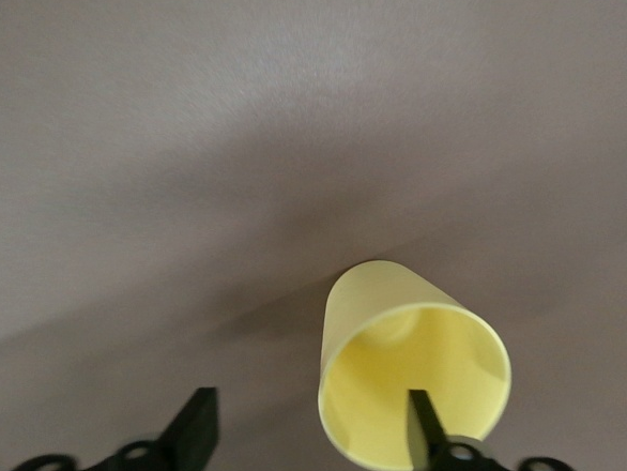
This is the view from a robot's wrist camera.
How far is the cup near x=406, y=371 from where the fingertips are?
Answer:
7.4 centimetres
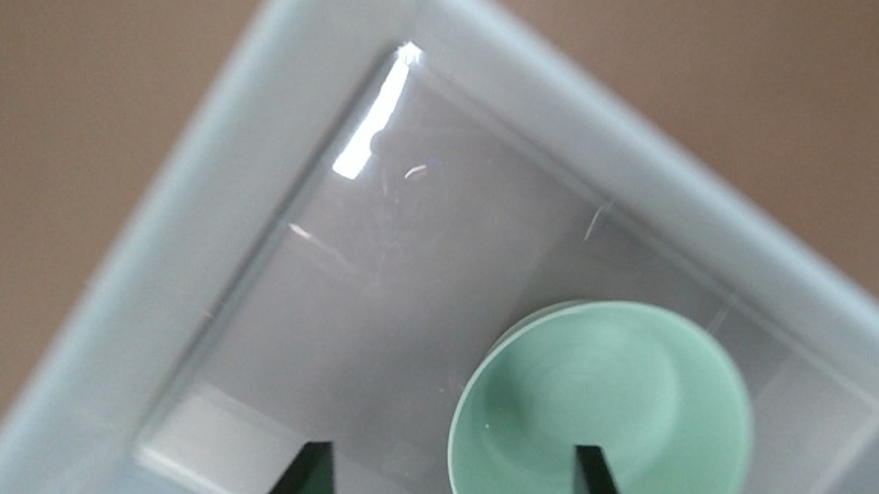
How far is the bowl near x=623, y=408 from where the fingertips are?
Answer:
13.2 centimetres
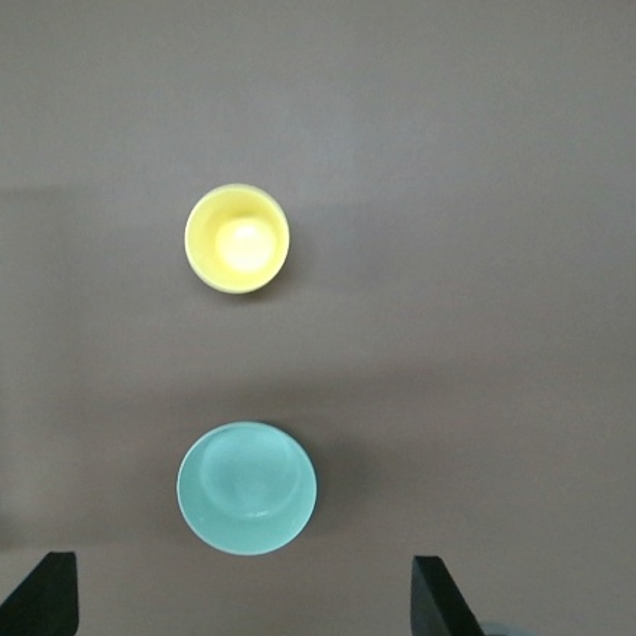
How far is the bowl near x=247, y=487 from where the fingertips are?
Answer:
37.6 centimetres
